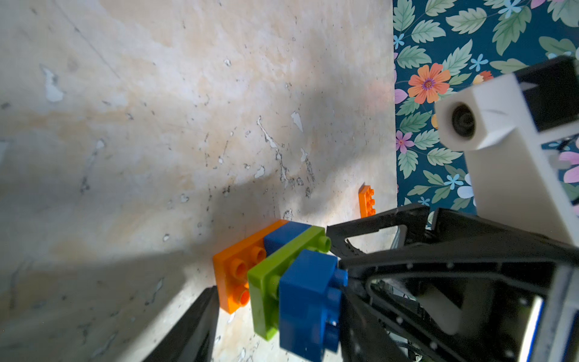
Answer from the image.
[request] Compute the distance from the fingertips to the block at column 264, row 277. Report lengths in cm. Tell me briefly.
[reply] I'd put it at 1.6 cm.
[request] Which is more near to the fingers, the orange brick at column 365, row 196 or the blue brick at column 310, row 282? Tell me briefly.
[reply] The blue brick is nearest.
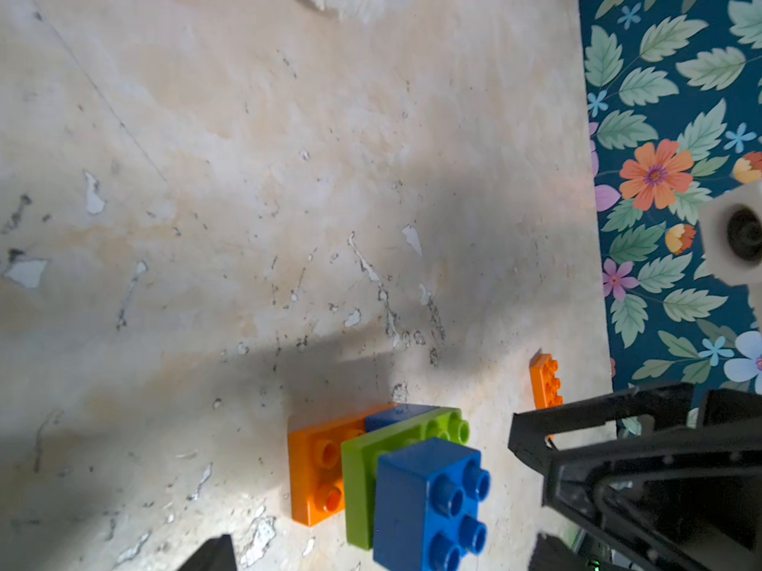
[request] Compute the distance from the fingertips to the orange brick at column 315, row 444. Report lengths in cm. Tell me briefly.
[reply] I'd put it at 6.2 cm.
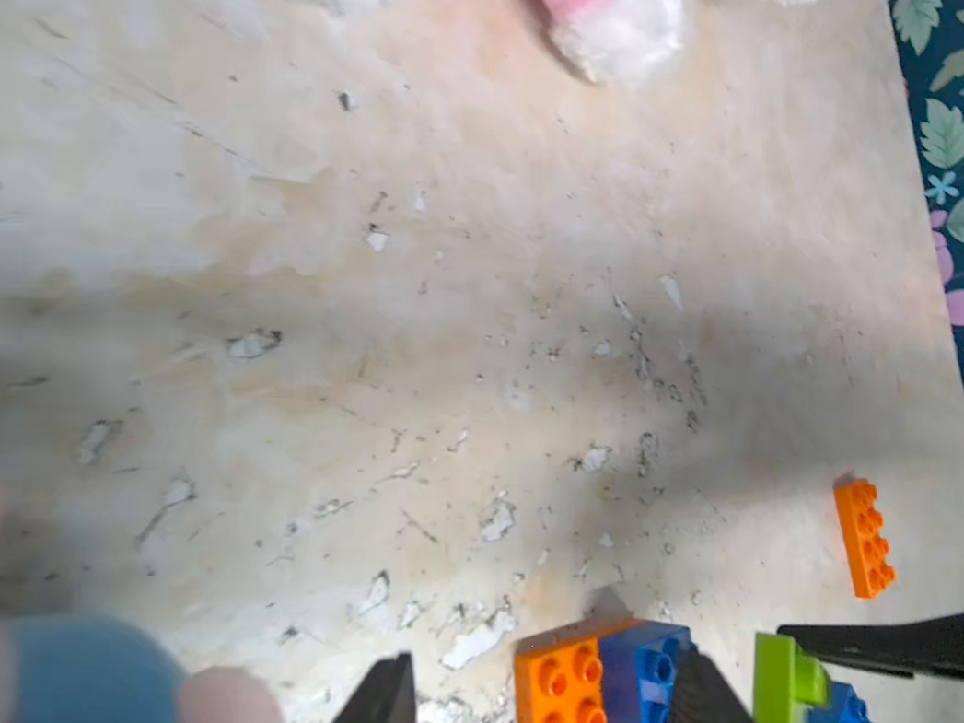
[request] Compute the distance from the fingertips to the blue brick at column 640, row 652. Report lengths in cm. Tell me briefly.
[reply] I'd put it at 13.8 cm.
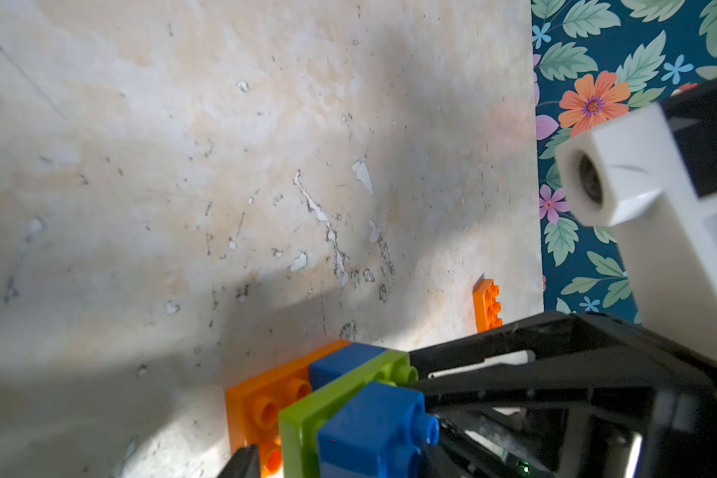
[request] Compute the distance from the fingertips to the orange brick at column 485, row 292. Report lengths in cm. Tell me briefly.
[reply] I'd put it at 25.6 cm.
